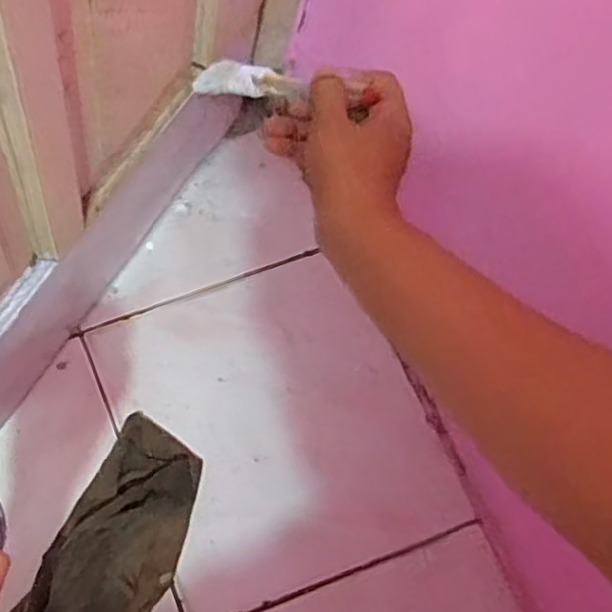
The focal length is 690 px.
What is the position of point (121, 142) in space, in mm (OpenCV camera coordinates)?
(-148, -130, 540)

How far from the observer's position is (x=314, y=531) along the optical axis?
632mm

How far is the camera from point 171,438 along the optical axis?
2.082 ft

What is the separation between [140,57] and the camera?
0.49 m

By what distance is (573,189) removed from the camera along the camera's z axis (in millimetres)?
468

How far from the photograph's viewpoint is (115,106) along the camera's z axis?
1.617 feet

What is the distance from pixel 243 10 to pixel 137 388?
350 millimetres

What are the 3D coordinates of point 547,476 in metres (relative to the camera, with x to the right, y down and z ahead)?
(0.117, 0.088, 0.381)

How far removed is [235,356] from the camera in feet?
2.20

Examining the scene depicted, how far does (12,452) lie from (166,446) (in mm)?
146

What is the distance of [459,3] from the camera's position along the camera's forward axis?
0.51m

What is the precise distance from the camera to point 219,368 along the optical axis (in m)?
0.66

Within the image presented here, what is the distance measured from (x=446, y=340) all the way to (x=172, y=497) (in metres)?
0.30

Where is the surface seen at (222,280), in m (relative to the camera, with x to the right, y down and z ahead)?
(-0.090, -0.025, 0.721)

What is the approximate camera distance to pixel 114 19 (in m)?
0.42

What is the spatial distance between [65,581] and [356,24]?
0.53 metres

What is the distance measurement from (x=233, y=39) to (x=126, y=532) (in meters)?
0.44

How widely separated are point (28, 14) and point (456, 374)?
0.29m
